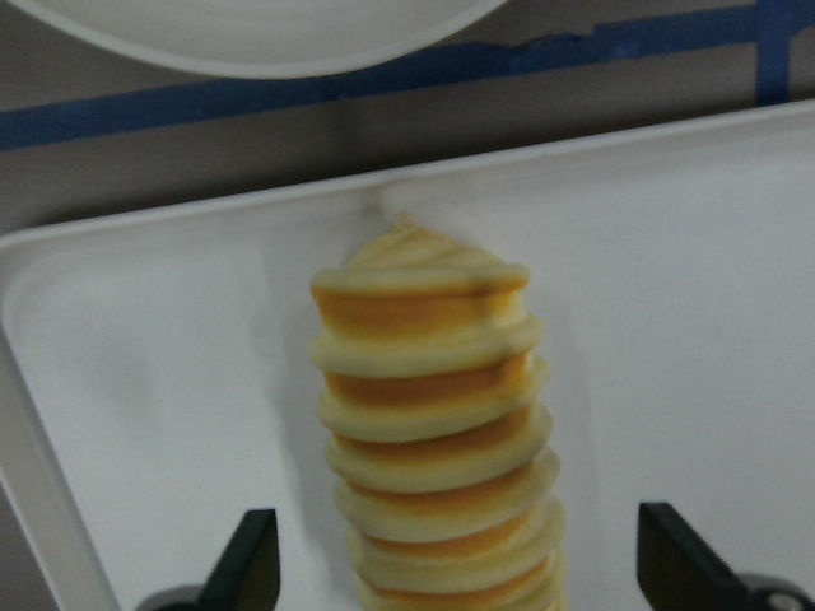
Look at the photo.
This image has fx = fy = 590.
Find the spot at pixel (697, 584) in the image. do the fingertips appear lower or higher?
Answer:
higher
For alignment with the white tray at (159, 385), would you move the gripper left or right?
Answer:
left
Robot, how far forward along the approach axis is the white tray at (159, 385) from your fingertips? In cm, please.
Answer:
2.9 cm
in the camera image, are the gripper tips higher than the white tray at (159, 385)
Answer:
no
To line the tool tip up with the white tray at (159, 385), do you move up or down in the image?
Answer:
up
